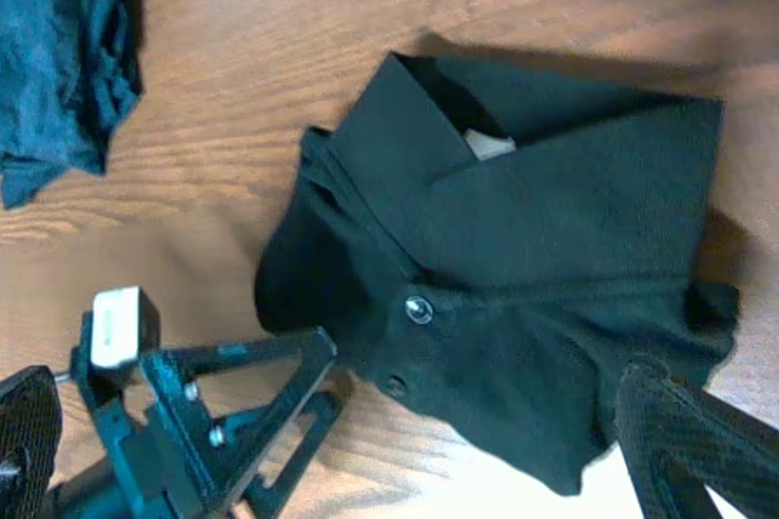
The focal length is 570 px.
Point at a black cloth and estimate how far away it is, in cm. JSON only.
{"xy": [530, 246], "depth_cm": 22.9}
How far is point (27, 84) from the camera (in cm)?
51.3
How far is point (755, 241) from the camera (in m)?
0.22
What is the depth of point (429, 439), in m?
0.30
